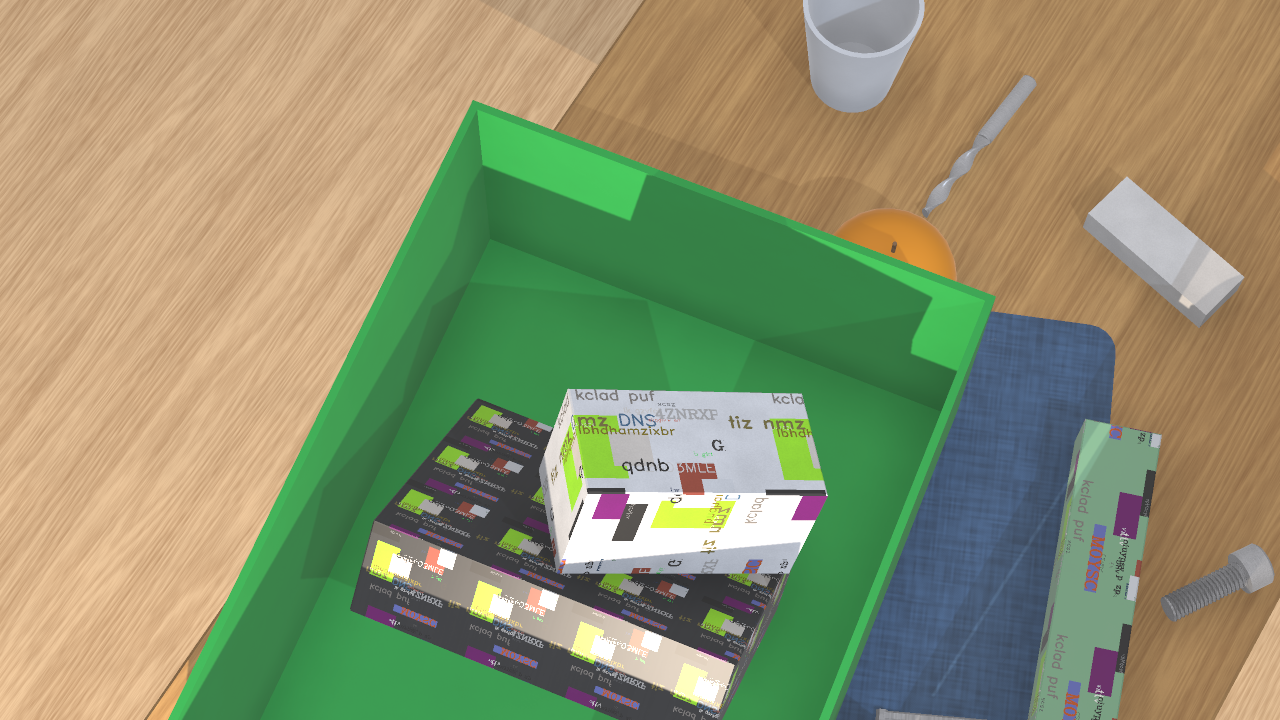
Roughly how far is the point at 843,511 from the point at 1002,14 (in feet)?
1.133

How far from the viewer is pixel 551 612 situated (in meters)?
1.348

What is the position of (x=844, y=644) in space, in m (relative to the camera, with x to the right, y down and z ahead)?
(0.115, 0.160, 1.491)

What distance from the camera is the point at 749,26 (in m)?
1.643

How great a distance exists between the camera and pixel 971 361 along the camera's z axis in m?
1.403

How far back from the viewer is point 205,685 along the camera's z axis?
1.327m

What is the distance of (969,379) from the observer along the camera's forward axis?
1.555 metres

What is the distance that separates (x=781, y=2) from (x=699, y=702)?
50.4cm

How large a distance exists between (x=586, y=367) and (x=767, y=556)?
0.727ft

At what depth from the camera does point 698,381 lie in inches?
61.02

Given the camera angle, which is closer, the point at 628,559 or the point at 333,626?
the point at 628,559

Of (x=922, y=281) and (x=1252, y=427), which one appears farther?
(x=1252, y=427)

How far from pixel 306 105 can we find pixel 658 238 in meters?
1.134

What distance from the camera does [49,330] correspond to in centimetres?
246.3

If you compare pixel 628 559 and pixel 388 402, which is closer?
pixel 628 559

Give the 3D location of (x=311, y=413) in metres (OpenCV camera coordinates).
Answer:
(-0.302, 0.049, 2.435)

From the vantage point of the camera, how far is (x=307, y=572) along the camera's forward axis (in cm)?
144.9
